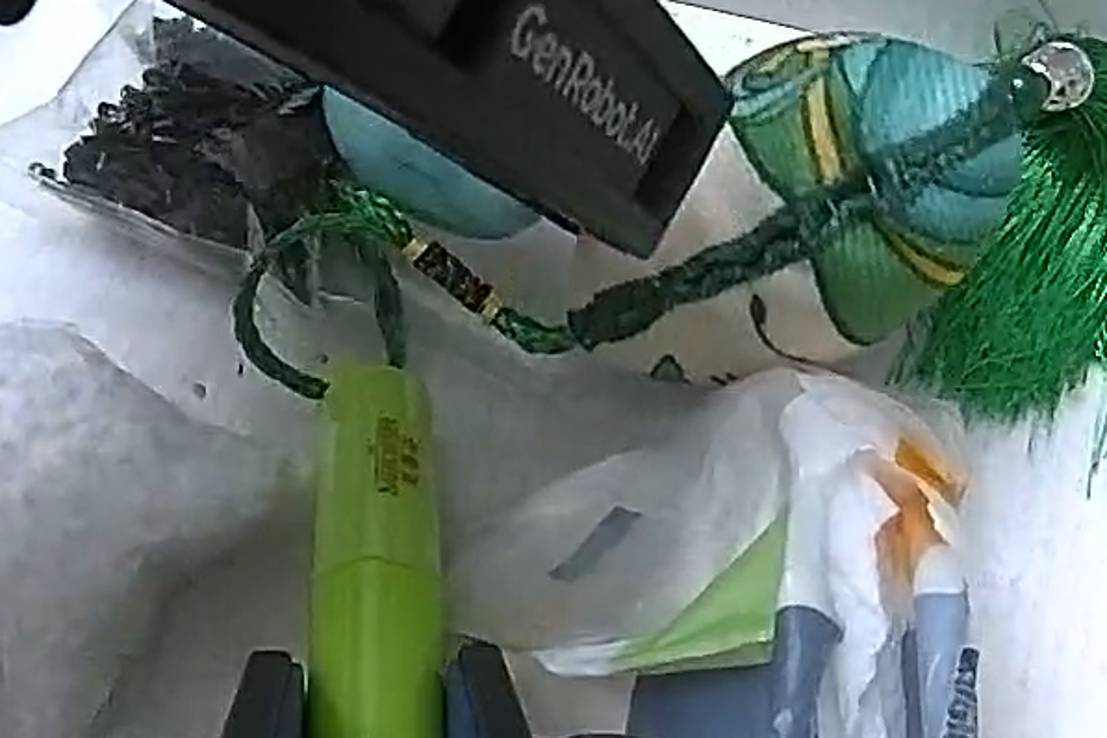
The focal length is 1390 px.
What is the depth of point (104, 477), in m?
0.19
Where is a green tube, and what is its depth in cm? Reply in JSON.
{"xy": [379, 577], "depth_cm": 14.0}
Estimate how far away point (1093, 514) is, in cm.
19.0
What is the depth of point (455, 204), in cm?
19.0
